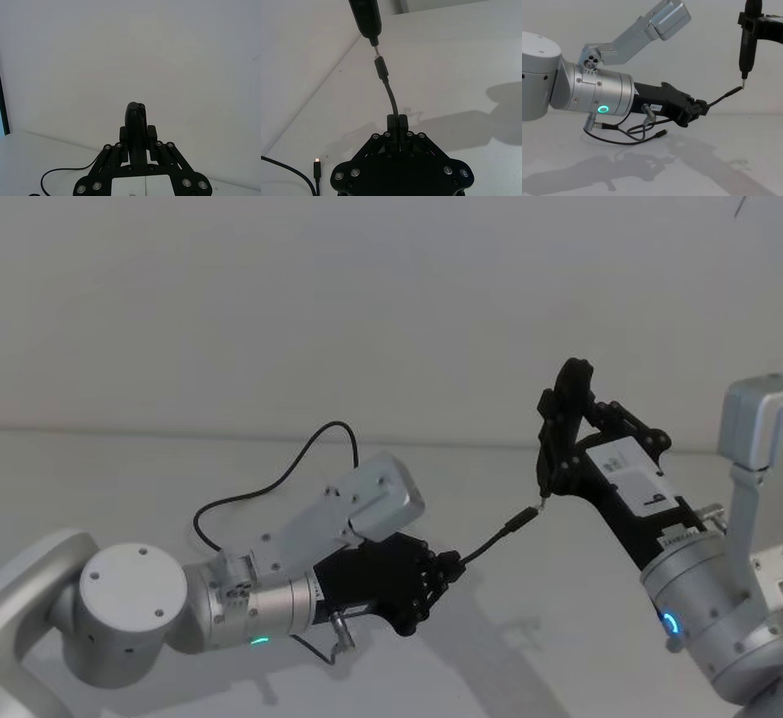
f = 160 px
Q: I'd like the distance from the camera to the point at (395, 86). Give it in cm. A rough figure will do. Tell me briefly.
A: About 39 cm.
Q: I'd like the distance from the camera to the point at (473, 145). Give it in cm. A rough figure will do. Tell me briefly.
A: About 25 cm.
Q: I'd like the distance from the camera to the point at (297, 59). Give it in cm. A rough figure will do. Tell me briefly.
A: About 44 cm.
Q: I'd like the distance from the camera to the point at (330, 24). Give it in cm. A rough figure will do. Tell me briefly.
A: About 52 cm.
